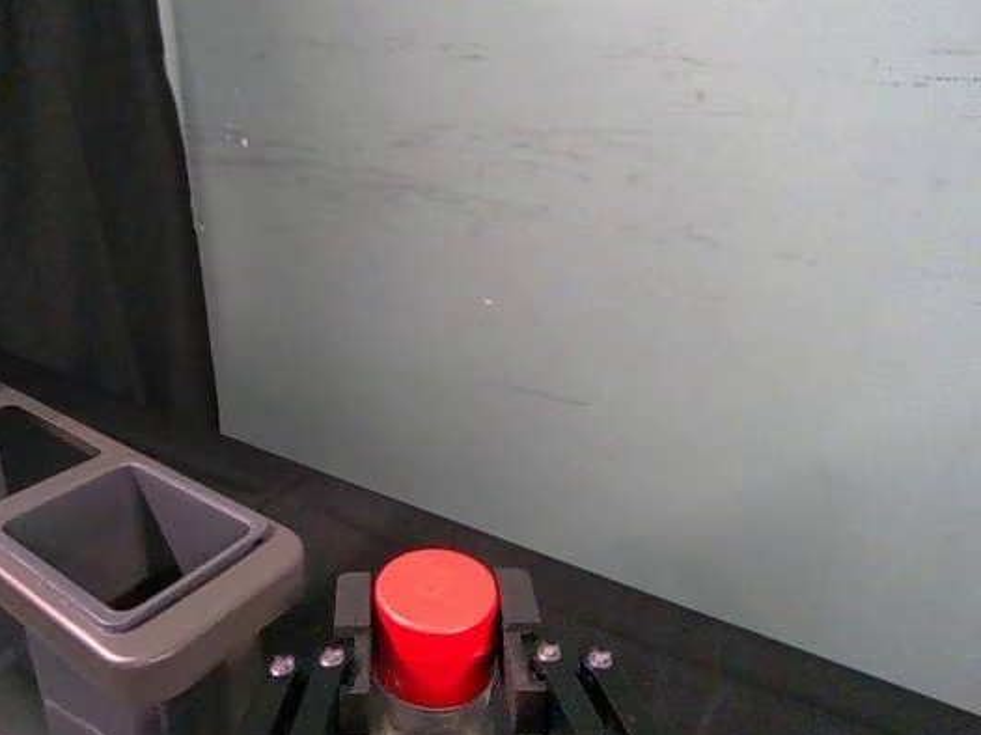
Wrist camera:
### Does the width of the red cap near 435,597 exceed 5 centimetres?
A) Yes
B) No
B)

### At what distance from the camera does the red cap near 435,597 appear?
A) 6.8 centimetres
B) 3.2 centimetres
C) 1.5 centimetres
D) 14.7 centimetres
D)

